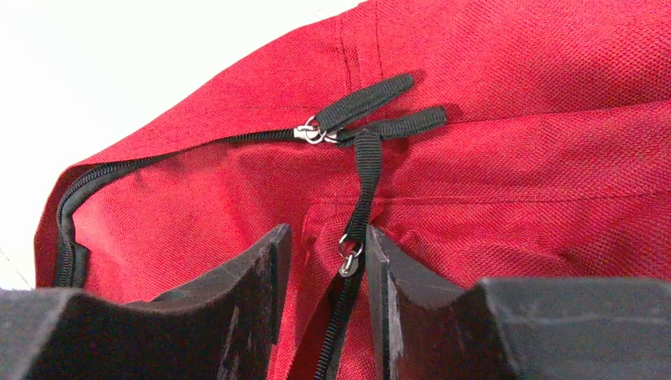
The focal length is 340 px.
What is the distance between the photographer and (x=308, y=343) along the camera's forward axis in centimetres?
13.9

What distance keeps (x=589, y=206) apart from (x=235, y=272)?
0.122 m

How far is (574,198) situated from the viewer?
12.3cm

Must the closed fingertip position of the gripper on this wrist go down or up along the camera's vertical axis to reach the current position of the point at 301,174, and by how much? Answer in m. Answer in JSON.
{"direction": "up", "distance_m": 0.025}

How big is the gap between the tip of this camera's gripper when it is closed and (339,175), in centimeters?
2.6

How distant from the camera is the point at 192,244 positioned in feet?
0.577

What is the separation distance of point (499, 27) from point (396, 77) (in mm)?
42

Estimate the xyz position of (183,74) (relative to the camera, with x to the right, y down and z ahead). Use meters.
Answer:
(-0.106, -0.076, 0.228)

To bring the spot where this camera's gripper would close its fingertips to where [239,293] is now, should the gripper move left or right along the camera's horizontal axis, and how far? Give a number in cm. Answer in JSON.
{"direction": "left", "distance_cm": 1.8}

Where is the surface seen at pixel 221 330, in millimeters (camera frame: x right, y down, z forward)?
(-23, 27, 65)

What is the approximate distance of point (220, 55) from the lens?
0.214 metres

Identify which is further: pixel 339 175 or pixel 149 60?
pixel 149 60

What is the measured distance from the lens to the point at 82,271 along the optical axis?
189 millimetres

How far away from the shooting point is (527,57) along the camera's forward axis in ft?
0.403

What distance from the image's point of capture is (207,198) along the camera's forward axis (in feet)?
0.573

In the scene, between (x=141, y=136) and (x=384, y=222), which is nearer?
(x=384, y=222)

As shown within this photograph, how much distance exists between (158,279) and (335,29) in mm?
153

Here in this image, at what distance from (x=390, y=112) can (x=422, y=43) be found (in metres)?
0.031

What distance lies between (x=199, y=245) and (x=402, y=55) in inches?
5.30

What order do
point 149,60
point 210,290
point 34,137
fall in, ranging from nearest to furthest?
point 210,290
point 149,60
point 34,137

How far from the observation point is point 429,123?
137mm

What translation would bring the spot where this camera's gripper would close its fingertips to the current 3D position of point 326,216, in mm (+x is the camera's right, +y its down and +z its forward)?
(-1, -6, 10)

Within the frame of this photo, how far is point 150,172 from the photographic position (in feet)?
0.587

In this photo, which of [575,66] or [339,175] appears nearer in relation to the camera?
[575,66]

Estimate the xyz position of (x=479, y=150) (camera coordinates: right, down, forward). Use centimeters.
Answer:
(5.3, -1.4, 13.2)

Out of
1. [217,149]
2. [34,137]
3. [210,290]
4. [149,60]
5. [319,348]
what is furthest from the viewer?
[34,137]

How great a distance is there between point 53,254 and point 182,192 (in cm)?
8.4
